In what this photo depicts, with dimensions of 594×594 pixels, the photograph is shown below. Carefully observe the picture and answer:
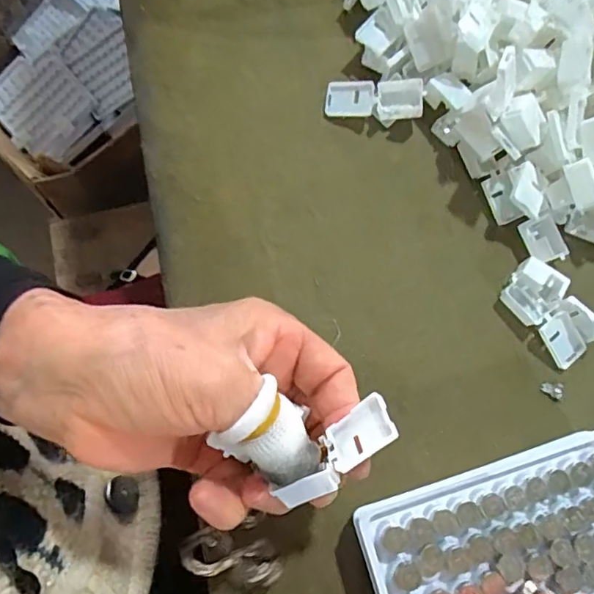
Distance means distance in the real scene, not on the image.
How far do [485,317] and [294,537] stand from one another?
154 mm

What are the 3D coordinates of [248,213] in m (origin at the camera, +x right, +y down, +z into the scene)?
(-0.027, -0.047, 0.300)

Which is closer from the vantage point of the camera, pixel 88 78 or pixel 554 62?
pixel 554 62

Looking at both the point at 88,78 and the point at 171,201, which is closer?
the point at 171,201

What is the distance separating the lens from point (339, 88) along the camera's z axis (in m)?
0.31

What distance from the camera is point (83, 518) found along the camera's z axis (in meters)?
0.28

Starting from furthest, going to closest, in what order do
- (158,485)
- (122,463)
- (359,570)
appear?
(158,485) > (359,570) > (122,463)

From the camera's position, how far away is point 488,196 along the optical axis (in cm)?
30.2

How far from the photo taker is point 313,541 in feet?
0.86

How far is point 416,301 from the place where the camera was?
0.29m

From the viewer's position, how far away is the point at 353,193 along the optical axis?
0.30 meters

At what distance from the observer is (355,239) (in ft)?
0.98

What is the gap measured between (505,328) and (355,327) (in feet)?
0.28

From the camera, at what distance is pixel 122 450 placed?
19.2 centimetres

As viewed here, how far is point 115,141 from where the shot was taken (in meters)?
0.72

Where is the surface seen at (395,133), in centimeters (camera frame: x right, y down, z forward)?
(5.8, -9.6, 31.1)

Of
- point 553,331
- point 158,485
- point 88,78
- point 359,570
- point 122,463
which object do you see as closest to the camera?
point 122,463

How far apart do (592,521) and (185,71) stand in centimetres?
31.9

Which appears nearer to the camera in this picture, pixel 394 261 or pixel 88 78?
pixel 394 261

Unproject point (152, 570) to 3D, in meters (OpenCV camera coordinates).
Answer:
(-0.080, 0.151, 0.295)

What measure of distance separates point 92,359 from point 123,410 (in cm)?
2.0

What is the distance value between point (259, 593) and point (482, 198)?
9.50 inches

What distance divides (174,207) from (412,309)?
0.14 meters
